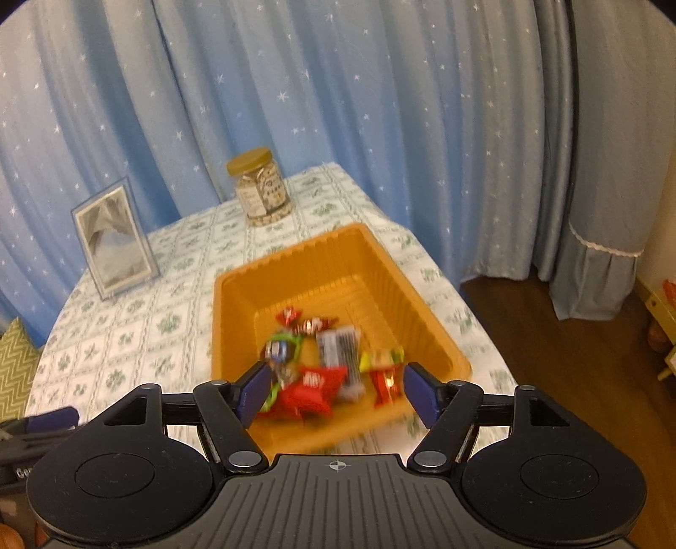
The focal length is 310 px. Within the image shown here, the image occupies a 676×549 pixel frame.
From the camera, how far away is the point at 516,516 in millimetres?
37

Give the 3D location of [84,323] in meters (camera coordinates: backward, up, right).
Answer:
(-0.529, -0.069, -0.551)

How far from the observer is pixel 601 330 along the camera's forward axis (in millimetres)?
992

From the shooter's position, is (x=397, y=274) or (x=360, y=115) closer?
(x=397, y=274)

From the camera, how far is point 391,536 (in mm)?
37

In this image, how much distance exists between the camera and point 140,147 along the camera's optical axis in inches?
27.59

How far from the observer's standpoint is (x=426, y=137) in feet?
2.637

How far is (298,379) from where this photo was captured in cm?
28.9

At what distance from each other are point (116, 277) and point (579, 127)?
4.543 ft

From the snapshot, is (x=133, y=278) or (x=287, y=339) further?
(x=133, y=278)

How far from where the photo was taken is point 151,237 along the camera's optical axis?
0.756 meters

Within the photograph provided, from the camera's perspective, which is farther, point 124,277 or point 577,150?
point 577,150

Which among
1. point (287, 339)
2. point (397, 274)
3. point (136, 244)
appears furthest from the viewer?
point (136, 244)

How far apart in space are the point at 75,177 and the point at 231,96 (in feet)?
1.698

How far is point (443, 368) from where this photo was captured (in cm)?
24.3

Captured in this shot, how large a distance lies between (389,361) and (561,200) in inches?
44.36

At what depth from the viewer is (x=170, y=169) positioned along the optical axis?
704 mm

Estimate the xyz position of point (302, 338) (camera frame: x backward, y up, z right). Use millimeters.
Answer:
(-364, -53, -40)

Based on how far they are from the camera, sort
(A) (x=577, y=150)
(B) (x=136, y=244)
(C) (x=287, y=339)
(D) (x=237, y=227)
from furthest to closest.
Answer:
1. (A) (x=577, y=150)
2. (D) (x=237, y=227)
3. (B) (x=136, y=244)
4. (C) (x=287, y=339)

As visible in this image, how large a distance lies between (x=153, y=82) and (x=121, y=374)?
2.147 ft

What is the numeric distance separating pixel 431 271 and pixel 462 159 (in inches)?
29.88

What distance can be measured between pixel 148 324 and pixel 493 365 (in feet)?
1.669

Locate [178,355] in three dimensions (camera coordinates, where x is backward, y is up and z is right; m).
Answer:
(-0.403, -0.090, -0.224)
